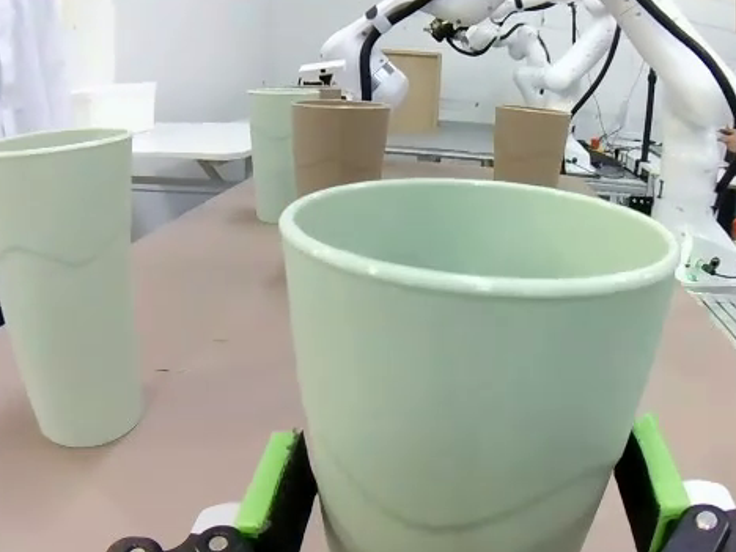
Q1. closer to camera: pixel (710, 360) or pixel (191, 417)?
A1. Pixel (191, 417) is in front.

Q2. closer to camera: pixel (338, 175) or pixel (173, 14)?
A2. Pixel (338, 175) is in front.

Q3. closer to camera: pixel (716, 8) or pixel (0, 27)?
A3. Pixel (0, 27) is in front.

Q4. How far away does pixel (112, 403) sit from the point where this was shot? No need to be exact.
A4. It's about 11 inches away.

